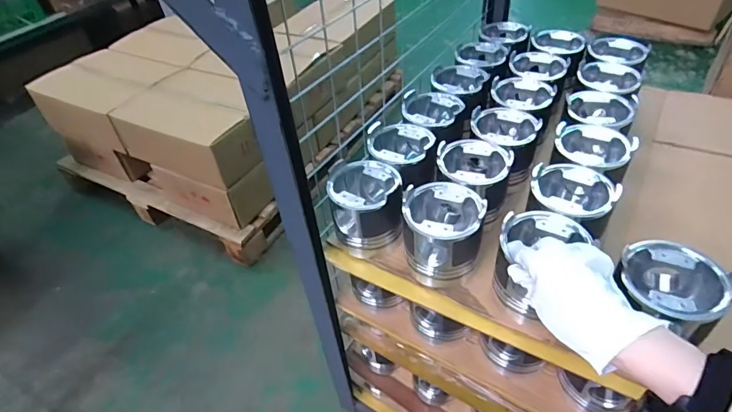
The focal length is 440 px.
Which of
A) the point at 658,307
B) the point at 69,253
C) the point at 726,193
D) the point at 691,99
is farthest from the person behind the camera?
the point at 69,253

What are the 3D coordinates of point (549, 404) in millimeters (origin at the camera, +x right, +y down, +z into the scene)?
(240, 259, 580)

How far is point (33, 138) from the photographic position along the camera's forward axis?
2.193 m

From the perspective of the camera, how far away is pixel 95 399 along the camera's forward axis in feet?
3.975

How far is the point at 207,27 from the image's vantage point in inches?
16.30

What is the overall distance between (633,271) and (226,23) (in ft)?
1.620

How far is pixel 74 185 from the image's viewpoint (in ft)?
5.980

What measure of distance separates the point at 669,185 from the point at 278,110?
2.029 feet

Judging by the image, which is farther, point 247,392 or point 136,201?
point 136,201

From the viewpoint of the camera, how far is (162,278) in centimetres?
146.5

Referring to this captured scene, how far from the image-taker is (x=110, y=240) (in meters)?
1.570

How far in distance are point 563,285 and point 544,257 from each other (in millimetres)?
38

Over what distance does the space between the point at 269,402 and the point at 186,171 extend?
723 mm

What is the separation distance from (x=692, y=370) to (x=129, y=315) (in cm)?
144.5

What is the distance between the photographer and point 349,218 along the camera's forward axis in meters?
0.584

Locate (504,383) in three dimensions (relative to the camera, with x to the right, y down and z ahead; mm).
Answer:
(190, 244, 610)

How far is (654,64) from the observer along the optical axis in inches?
92.06

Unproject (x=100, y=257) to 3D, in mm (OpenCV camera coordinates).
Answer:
(-906, 176, 1512)

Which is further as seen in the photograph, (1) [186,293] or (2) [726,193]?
(1) [186,293]

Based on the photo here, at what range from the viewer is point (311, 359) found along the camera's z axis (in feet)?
3.981

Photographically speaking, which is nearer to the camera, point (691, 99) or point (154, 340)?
point (691, 99)

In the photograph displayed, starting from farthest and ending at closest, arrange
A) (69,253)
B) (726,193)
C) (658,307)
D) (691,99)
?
(69,253) → (691,99) → (726,193) → (658,307)

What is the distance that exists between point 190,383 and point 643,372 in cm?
119.2
